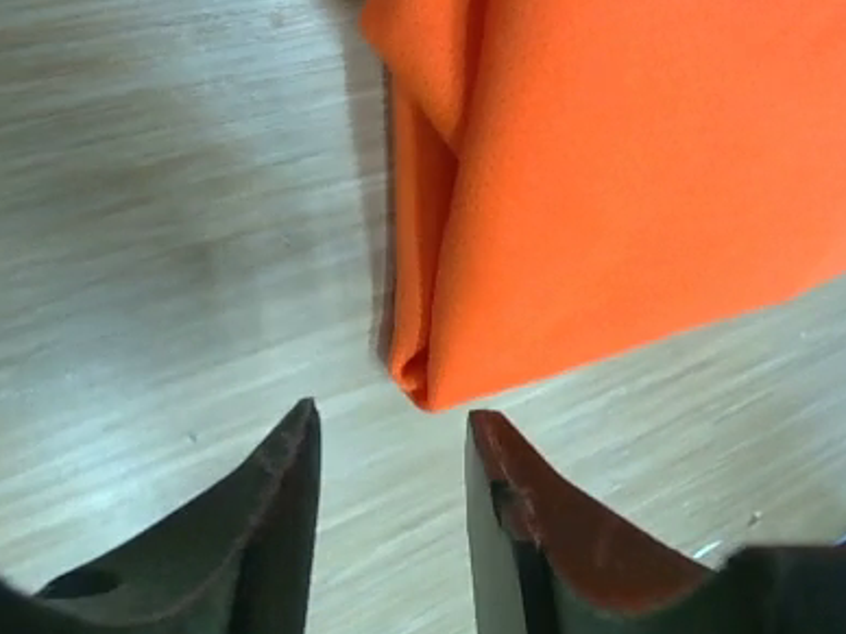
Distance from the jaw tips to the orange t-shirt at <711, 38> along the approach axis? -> 0.056 metres
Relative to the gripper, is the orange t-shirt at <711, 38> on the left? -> No
